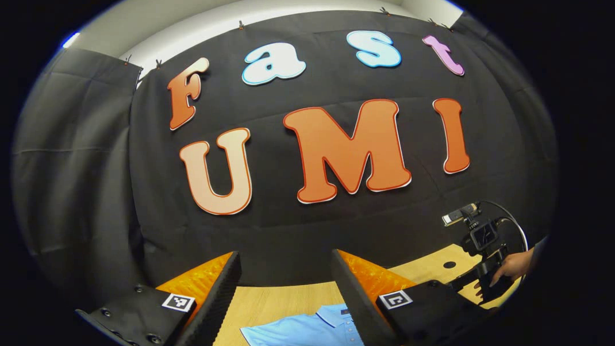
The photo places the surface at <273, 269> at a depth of 587 mm.
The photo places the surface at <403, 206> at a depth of 560 mm.
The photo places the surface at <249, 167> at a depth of 573 mm.
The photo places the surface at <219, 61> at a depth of 581 mm.
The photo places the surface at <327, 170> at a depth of 561 mm.
